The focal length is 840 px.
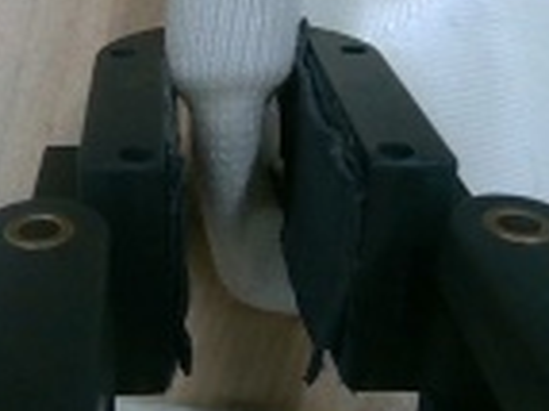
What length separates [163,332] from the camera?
0.269 feet

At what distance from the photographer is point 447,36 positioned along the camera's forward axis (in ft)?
0.34

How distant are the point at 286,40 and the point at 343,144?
16 mm

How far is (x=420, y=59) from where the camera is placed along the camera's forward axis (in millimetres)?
104

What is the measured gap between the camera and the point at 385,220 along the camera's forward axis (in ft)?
0.26

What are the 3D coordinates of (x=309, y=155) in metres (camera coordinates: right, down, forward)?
(0.003, -0.005, 0.088)

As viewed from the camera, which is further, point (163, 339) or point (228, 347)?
point (228, 347)

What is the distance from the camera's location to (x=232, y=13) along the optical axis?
9.0 cm

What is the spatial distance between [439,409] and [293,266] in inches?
0.89

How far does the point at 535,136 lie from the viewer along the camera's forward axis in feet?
0.34

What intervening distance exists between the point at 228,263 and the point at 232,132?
15mm

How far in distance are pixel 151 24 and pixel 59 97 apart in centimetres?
1.7

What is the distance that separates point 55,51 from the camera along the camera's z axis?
0.12 m

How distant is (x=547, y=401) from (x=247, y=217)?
44 mm

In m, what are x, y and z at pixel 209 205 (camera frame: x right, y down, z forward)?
(-0.008, 0.000, 0.097)

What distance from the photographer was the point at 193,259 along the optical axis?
0.10 meters

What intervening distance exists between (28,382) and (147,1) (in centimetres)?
7.4

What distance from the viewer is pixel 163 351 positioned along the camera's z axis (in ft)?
0.27

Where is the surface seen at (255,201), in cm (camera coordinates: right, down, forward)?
(-0.2, -0.1, 9.7)

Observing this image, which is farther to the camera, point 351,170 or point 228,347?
point 228,347
